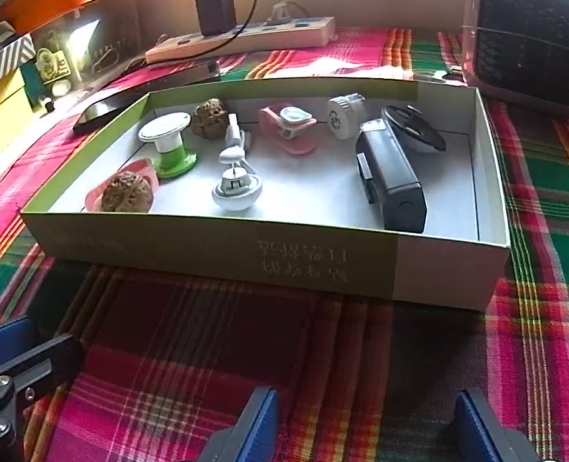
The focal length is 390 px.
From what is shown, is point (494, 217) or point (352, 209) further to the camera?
point (352, 209)

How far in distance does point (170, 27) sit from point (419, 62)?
483 millimetres

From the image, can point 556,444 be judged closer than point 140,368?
Yes

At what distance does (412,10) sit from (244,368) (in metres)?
0.558

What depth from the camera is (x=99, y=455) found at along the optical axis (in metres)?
0.116

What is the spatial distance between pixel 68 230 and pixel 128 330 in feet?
0.209

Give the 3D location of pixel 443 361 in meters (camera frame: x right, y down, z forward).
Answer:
(0.055, 0.045, 0.121)

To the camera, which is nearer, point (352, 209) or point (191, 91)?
point (352, 209)

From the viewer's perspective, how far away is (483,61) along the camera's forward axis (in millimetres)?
251

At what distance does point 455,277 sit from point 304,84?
0.171 meters

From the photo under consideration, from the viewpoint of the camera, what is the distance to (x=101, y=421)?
126mm

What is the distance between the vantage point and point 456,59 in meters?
0.365

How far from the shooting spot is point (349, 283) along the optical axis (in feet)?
0.464

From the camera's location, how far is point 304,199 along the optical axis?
19.7 centimetres

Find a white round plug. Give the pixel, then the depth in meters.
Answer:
[345,114], 0.218 meters

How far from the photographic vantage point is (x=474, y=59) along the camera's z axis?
0.839 feet

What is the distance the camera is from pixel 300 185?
0.206 meters

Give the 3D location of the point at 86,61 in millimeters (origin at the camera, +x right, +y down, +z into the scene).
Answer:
(-337, -289, 535)
